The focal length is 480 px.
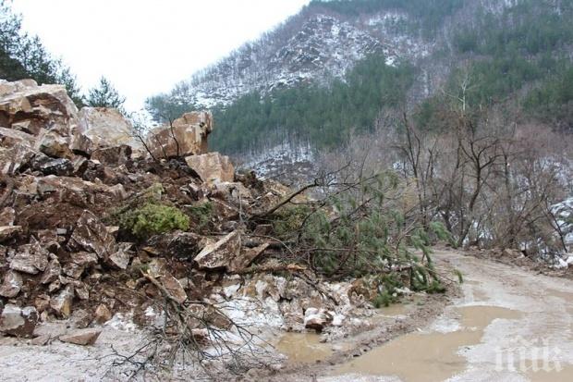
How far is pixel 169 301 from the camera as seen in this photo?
504cm

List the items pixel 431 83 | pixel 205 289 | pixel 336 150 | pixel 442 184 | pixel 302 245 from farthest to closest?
pixel 431 83, pixel 336 150, pixel 442 184, pixel 302 245, pixel 205 289

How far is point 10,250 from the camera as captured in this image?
219 inches

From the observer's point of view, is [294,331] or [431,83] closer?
[294,331]

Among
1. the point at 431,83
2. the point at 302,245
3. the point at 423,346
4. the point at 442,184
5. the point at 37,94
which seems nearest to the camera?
the point at 423,346

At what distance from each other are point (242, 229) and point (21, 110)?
539 centimetres

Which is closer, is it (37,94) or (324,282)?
(324,282)

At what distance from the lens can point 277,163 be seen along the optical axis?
6109 centimetres

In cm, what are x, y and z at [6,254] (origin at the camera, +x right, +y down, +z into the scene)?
(-321, 73, 551)

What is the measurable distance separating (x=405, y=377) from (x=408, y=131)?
15.9 meters

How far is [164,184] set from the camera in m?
8.18

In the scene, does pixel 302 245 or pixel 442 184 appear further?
pixel 442 184

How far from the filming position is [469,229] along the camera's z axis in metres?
17.9

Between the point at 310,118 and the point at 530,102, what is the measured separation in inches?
1250

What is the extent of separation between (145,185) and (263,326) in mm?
3587

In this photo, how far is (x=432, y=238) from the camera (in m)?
17.5

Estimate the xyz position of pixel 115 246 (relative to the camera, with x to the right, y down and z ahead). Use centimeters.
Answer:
(-219, 71, 618)

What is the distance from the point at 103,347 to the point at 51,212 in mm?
2393

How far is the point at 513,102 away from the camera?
981 inches

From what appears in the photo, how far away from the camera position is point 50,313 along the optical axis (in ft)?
16.7

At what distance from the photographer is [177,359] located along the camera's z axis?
175 inches

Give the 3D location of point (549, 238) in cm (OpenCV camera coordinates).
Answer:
(918, 165, 1675)

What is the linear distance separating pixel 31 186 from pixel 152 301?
289cm
